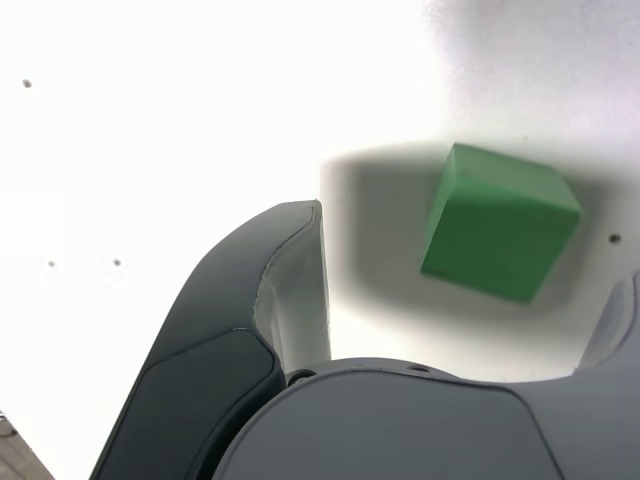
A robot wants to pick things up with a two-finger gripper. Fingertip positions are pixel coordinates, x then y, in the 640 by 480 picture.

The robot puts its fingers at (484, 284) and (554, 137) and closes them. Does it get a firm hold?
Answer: Yes

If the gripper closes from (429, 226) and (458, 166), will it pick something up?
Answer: No

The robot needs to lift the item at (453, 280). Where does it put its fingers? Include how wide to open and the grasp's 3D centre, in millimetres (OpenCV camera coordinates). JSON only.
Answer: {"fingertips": [[439, 117], [559, 277]], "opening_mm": 85, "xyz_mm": [74, -15, 154]}

